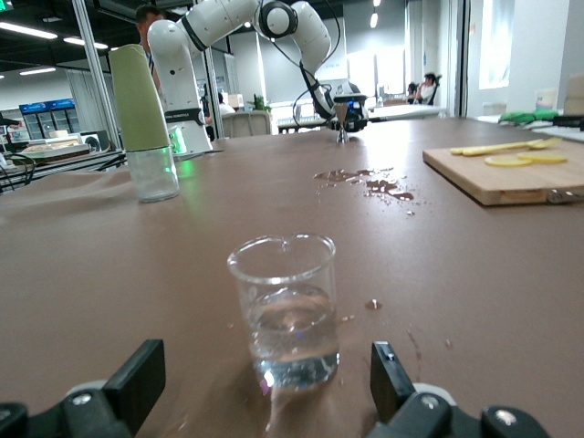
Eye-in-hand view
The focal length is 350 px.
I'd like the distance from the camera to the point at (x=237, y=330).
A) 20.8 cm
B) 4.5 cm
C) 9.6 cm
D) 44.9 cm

A

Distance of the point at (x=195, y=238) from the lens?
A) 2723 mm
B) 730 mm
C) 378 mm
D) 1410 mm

C

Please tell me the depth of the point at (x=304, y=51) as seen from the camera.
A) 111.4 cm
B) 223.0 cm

A

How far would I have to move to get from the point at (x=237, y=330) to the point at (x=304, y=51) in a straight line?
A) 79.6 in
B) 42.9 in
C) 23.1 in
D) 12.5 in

B

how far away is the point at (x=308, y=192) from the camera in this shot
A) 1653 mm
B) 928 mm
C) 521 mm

C

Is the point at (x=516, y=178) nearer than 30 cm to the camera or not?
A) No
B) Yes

A

